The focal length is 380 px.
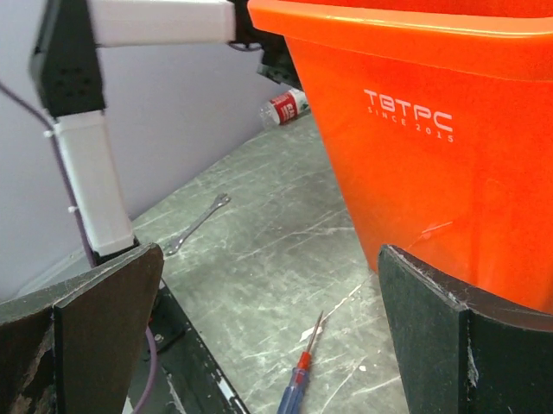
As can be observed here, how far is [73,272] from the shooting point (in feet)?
2.55

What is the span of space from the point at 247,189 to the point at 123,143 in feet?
0.90

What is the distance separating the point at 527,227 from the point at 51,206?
0.80 meters

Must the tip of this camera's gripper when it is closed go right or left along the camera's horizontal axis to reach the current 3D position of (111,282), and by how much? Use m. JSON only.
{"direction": "left", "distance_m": 0.044}

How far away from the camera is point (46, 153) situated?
0.71m

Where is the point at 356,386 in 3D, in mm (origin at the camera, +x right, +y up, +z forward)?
(93, -209, 432)

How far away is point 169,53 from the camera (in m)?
0.76

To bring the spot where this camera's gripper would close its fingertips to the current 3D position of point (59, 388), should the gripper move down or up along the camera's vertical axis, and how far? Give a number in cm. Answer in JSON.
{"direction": "down", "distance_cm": 2.2}

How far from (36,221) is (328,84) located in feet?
2.28

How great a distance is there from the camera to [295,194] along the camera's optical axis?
28.29 inches

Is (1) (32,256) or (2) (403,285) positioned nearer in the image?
(2) (403,285)

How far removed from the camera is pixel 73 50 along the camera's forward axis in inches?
15.55

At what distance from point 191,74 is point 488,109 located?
0.72m

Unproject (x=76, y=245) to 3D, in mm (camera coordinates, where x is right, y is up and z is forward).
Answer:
(-432, -83, 813)

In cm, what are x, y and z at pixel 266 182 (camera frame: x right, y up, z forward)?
(-2.1, 5.1, 77.7)

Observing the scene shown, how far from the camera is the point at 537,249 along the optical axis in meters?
0.24

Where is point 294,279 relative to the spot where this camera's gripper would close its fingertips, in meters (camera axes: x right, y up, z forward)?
(0.030, -0.093, 0.423)

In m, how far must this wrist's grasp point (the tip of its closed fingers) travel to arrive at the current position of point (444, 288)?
0.07

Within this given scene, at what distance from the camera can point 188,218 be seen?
0.78 metres

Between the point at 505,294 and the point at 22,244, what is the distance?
0.83 m

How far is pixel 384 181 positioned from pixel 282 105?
609 millimetres

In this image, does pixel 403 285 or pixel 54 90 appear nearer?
pixel 403 285

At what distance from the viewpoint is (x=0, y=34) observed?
0.61m

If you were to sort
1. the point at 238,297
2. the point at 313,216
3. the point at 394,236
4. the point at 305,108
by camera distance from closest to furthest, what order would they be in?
the point at 394,236
the point at 238,297
the point at 313,216
the point at 305,108

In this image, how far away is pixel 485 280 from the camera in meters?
0.29

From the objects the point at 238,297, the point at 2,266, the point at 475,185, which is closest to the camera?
the point at 475,185

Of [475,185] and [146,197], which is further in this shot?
[146,197]
